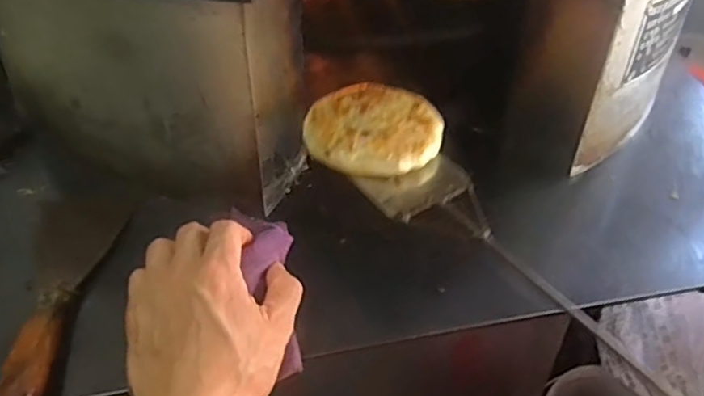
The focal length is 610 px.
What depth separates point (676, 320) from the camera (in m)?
0.896

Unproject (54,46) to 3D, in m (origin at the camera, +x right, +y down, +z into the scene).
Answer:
(-0.228, -0.117, 0.475)

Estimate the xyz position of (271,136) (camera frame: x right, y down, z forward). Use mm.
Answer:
(-61, -48, 472)

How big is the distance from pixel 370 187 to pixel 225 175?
0.126 m

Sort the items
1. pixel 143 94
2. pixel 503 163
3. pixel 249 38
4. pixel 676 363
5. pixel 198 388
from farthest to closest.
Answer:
pixel 676 363 → pixel 503 163 → pixel 143 94 → pixel 249 38 → pixel 198 388

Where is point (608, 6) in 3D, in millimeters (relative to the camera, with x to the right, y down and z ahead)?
(193, -145, 450)

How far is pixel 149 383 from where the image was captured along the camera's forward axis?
373 mm

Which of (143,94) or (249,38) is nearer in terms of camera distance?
(249,38)

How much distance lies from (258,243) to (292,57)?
144 mm

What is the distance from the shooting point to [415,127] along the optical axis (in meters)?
0.457

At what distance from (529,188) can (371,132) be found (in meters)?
0.208

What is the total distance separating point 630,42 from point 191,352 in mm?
398

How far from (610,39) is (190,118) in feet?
1.078

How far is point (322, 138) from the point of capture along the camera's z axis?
44.1 cm

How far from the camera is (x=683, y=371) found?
891mm

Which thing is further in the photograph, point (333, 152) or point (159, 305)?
point (333, 152)

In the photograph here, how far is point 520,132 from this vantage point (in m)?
0.560

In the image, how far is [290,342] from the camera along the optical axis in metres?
0.402

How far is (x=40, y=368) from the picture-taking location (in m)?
0.392

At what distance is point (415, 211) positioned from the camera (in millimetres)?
409

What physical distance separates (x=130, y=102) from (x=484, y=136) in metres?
0.317

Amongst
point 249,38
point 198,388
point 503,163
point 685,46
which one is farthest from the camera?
point 685,46

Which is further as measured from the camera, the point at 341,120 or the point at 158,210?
the point at 158,210
